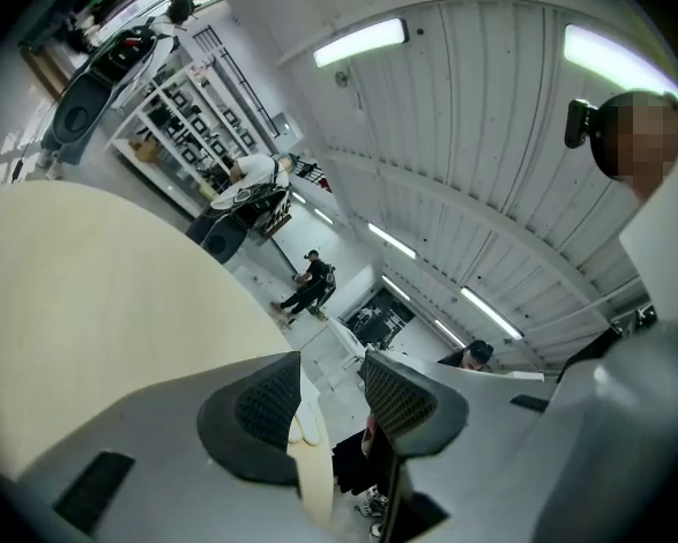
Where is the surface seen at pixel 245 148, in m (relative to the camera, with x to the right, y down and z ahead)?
(-1.426, -1.891, 2.140)

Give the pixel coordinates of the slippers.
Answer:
(310,430)

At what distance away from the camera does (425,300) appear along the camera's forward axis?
5043 mm

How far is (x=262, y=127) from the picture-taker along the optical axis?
6.827 ft

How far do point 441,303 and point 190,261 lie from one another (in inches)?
211.84

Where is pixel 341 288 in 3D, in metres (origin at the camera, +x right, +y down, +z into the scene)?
(0.068, 0.486, 5.037)

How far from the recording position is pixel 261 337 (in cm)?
63.0

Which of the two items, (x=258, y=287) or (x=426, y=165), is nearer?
(x=426, y=165)

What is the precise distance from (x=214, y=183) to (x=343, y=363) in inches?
130.59

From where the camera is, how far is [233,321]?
549 millimetres

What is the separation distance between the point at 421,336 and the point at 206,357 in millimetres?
5922

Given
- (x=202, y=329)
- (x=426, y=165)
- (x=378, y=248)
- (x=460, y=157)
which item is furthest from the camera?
(x=378, y=248)

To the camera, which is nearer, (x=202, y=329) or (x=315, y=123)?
(x=202, y=329)

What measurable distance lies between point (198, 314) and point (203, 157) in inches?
117.75

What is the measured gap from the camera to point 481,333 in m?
3.681

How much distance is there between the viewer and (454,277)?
323.2 cm

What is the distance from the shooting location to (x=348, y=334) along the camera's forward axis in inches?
88.19

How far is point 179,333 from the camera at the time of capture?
31.7 centimetres
